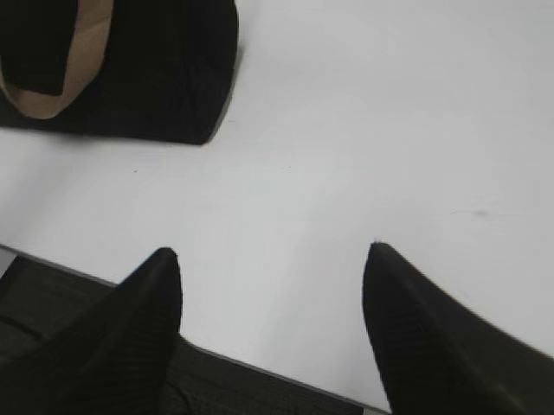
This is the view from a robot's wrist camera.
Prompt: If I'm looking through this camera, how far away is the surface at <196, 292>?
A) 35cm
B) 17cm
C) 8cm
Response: A

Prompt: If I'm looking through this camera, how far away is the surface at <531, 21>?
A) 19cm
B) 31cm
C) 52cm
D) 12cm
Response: C

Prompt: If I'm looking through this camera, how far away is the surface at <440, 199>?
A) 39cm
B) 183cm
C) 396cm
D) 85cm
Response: A

